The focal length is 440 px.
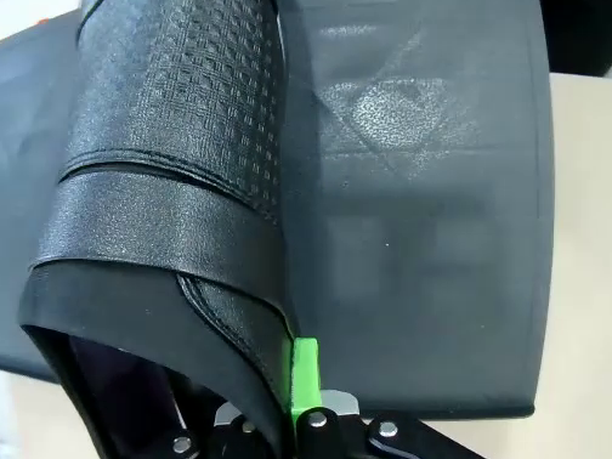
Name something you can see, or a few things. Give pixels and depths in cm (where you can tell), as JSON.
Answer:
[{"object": "stand", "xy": [428, 188], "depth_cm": 21.0}, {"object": "black textured shoe", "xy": [179, 129]}]

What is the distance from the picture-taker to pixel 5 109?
24.9cm

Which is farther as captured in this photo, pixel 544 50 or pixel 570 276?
pixel 570 276

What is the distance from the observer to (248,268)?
0.11 meters

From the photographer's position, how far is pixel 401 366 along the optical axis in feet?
0.74

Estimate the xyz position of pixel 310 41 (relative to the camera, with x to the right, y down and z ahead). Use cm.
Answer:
(0.3, -9.5, 21.0)

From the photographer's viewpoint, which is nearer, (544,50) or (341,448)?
(341,448)

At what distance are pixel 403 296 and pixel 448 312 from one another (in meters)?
0.03

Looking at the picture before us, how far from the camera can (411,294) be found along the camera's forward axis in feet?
0.72

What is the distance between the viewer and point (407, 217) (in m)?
0.21

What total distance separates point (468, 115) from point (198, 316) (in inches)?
6.52

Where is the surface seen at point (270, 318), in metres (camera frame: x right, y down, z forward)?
(-0.009, 0.023, 0.111)

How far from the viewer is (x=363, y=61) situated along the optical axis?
207 millimetres

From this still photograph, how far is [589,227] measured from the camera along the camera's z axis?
27.0 centimetres

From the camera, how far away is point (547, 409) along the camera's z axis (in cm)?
26.2

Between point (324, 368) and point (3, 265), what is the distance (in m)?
0.24

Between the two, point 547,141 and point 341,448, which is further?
point 547,141

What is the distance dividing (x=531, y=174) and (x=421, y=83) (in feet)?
0.23
